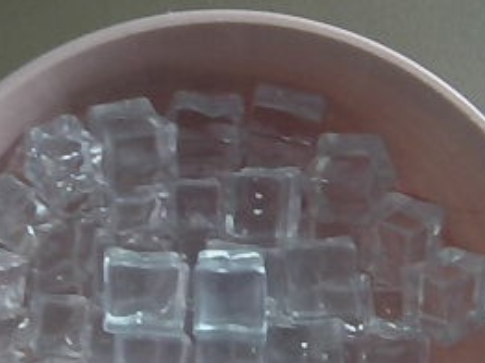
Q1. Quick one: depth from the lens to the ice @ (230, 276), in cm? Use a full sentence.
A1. The camera is separated from the ice @ (230, 276) by 26.7 centimetres.

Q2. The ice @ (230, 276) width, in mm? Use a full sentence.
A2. The physical width of the ice @ (230, 276) comes out to 23 millimetres.

